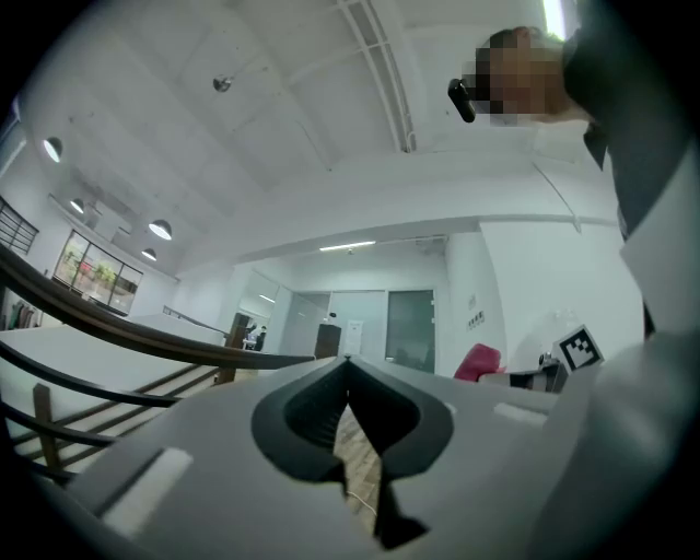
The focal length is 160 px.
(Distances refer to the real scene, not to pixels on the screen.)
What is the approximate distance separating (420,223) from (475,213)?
0.458 m

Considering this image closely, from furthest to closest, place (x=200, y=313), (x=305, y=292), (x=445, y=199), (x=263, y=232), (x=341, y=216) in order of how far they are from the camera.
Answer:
(x=305, y=292), (x=200, y=313), (x=263, y=232), (x=341, y=216), (x=445, y=199)

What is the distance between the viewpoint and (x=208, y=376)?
1306mm

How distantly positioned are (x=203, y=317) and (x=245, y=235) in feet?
5.840

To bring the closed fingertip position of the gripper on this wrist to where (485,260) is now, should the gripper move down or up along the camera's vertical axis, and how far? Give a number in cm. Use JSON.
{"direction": "up", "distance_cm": 19.6}

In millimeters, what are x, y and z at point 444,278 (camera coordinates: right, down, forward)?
(1812, 0, 2778)

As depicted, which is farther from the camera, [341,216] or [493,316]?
[341,216]

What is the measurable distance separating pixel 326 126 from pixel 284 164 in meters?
0.930

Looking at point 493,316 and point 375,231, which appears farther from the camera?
point 375,231

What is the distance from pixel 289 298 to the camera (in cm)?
388.4

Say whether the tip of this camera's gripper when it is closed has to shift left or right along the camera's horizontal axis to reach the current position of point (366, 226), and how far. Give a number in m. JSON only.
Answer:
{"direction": "right", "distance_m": 0.173}

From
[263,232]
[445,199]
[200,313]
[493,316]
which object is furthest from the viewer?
[200,313]

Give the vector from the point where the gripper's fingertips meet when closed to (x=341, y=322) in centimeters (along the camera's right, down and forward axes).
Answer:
(-9.4, 81.7, 310.1)

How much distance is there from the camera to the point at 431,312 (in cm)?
266.4

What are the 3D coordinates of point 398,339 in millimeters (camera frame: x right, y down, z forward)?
(918, 1073, 2716)

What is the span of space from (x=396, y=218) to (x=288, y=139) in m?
1.974

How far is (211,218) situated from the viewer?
3267mm

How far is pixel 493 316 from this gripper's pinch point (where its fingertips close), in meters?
1.373

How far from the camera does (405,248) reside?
3.319 m

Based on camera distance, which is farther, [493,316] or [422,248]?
[422,248]

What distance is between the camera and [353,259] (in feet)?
12.031

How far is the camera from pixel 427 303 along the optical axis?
9.037ft

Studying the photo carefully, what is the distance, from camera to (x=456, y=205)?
3.798 feet

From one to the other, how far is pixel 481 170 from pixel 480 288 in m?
1.180

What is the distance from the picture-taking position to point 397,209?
1.359m

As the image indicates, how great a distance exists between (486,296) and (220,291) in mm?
3704

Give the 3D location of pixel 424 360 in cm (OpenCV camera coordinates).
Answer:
(129.5, 135.1, 240.4)
